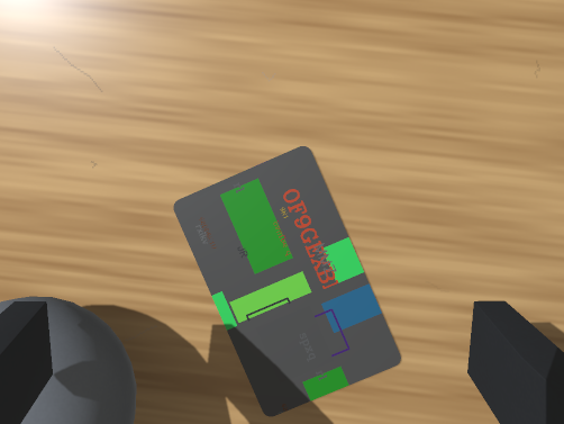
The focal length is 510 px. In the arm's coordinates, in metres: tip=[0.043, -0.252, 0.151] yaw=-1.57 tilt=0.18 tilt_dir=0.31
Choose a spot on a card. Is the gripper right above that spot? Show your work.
Card: pixel (287, 281)
Spot straight below the gripper: (270, 275)
Offset right in the picture ~ 0.006 m
Offset up in the picture ~ -0.002 m
Picture right, in the arm's axes = (cos(yaw), sin(yaw)) = (cos(-1.57), sin(-1.57)) = (0.001, -1.000)
Picture up, in the arm's axes = (-sin(yaw), cos(yaw)) = (1.000, 0.001)
Move = offset right * picture right + offset up * picture up = 0.006 * (0.001, -1.000) + (-0.002) * (1.000, 0.001) = (-0.002, -0.006) m
New position = tip + move = (0.043, -0.252) + (-0.002, -0.006) = (0.041, -0.258) m
Length of the move = sqrt((-0.002)**2 + (-0.006)**2) = 0.006 m
Lined up (within 0.02 m)? 0.006 < 0.02, so yes
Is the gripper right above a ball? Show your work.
Ball: pixel (78, 363)
Spot straight below the gripper: (270, 275)
Offset right in the picture ~ -0.051 m
Offset up in the picture ~ -0.012 m
Picture right, in the arm's axes = (cos(yaw), sin(yaw)) = (cos(-1.57), sin(-1.57)) = (0.001, -1.000)
Picture up, in the arm's axes = (-sin(yaw), cos(yaw)) = (1.000, 0.001)
Move = offset right * picture right + offset up * picture up = -0.051 * (0.001, -1.000) + (-0.012) * (1.000, 0.001) = (-0.012, 0.051) m
New position = tip + move = (0.043, -0.252) + (-0.012, 0.051) = (0.031, -0.201) m
Length of the move = sqrt((-0.012)**2 + 0.051**2) = 0.052 m
Lined up (within 0.02 m)? 0.052 >= 0.02, so no
